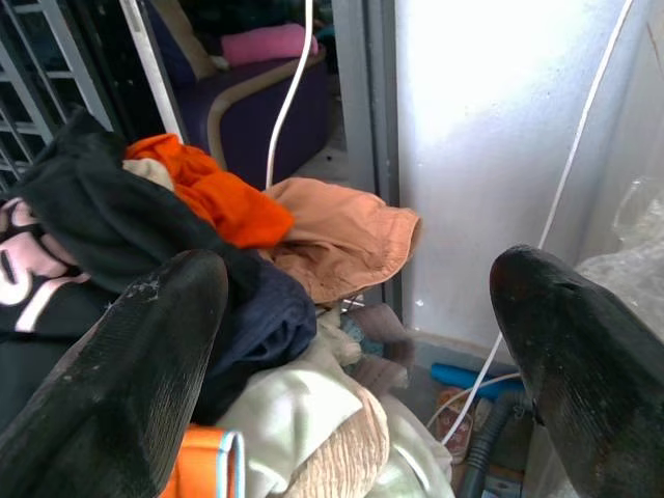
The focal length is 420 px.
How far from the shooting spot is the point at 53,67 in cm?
96.3

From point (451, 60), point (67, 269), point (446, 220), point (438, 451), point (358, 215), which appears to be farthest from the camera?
point (446, 220)

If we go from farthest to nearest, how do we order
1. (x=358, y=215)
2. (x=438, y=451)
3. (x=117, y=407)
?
(x=358, y=215), (x=438, y=451), (x=117, y=407)

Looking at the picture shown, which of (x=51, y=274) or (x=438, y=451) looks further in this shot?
(x=438, y=451)

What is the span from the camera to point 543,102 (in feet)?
2.061

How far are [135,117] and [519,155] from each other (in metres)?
0.876

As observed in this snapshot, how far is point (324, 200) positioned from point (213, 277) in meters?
0.320

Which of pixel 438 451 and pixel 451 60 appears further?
pixel 451 60

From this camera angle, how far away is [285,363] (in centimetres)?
23.5

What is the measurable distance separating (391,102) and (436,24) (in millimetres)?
129

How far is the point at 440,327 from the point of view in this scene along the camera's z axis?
0.941 m

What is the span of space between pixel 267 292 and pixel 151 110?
1005 mm

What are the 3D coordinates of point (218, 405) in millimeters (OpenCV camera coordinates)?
(-58, 77, 204)

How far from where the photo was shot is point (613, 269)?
0.167 meters

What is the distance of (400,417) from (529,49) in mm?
554

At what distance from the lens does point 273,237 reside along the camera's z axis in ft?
1.194

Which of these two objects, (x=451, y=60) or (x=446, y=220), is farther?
(x=446, y=220)

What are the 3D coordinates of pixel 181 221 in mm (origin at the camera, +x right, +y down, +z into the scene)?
(-85, -14, 227)

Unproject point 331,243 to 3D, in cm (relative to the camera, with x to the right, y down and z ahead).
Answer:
(-0.6, -0.3, 37.6)

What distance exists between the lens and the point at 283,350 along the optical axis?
9.20 inches

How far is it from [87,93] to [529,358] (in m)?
1.091

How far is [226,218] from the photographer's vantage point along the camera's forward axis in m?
0.338

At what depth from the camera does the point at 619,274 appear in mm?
165
